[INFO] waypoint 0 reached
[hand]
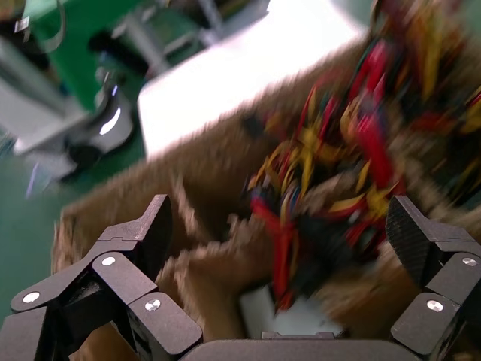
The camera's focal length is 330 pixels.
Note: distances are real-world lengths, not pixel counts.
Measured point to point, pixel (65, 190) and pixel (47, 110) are 1.5 feet apart.
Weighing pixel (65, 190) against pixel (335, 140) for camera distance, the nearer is pixel (335, 140).
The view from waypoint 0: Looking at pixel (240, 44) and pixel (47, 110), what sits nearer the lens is pixel (240, 44).
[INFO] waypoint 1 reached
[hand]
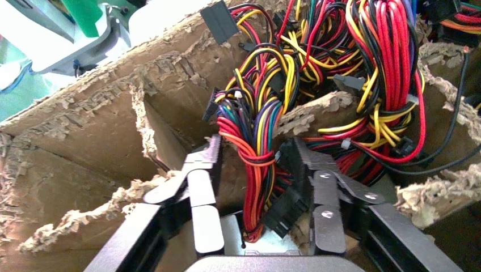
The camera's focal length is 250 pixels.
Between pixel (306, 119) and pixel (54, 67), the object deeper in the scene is pixel (54, 67).
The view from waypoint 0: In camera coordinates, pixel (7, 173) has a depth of 7.4 feet.
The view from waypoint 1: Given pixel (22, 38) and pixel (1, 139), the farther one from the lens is pixel (22, 38).
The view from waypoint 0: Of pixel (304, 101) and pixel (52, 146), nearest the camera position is pixel (304, 101).
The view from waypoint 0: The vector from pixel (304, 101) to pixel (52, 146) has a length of 6.4 feet.
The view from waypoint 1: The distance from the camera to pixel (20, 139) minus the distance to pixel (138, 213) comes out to 0.4 feet.
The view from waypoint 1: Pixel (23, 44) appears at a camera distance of 4.8 feet.
